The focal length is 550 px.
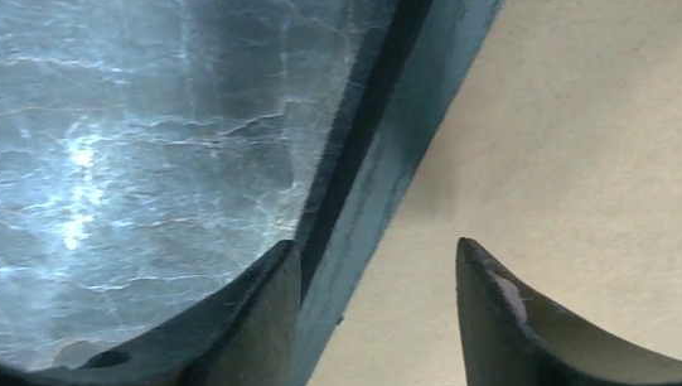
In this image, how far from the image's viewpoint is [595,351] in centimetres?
7.2

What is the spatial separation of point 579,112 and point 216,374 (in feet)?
0.362

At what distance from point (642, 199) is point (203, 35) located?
0.445 feet

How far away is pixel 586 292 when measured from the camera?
0.197 meters

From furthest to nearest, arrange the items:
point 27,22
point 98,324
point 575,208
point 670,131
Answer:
1. point 98,324
2. point 575,208
3. point 670,131
4. point 27,22

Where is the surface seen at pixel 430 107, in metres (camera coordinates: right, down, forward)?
(0.022, -0.020, 0.129)

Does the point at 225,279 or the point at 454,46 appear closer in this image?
the point at 454,46

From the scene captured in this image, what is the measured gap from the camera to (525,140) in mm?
144

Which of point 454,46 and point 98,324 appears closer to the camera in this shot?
point 454,46

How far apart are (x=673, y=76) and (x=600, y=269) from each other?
81mm

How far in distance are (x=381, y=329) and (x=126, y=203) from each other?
104 mm

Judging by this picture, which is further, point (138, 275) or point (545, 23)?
point (138, 275)

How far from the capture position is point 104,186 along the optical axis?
147 millimetres

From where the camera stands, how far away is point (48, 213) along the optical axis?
15.2 centimetres

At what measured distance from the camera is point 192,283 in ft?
0.593

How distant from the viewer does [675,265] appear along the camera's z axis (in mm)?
191

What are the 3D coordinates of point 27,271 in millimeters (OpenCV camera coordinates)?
(-92, 23, 168)

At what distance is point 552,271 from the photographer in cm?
18.6

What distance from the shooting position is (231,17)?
0.384ft

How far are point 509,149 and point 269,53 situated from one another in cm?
6.9

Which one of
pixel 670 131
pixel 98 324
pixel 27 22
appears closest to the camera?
pixel 27 22

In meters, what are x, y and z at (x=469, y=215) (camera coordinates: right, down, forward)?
(0.040, 0.007, 0.165)

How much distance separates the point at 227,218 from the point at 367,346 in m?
0.087
